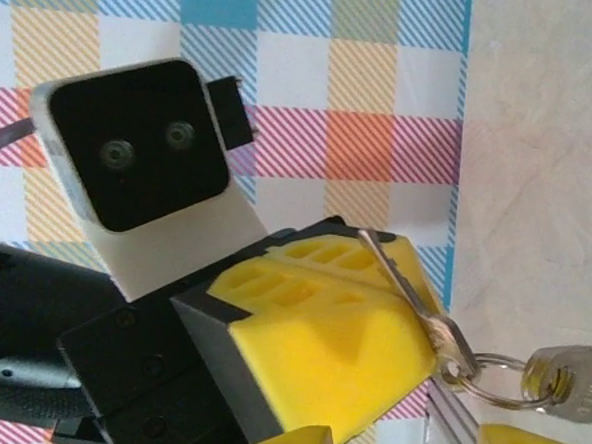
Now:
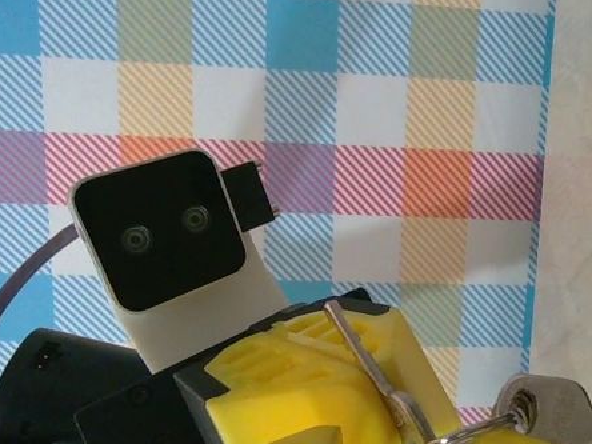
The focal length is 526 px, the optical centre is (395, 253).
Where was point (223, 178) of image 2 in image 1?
moved
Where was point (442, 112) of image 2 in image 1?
[364, 75]
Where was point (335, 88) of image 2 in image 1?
[255, 46]
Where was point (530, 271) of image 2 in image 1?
[449, 233]
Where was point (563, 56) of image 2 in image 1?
[480, 23]
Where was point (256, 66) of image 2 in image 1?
[169, 18]
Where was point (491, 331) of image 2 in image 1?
hidden
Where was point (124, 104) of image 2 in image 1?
[21, 54]
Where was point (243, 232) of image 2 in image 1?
moved
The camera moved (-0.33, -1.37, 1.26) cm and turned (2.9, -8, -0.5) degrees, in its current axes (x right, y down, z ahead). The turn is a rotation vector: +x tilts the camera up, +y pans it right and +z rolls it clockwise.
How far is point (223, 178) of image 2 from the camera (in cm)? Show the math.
Match in image 1: it moved, so can't triangulate
Depth by eye ~ 17.2 cm
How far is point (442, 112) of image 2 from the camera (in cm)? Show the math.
Match in image 1: (364, 75)
Lens distortion: small
Corrected for the turn = (364, 75) rotated by (-2.9, 8, 0.5) degrees = (439, 104)
Disparity in y = 104 - 112 = -8 px, too small to triangulate
Depth by eye ~ 66.7 cm
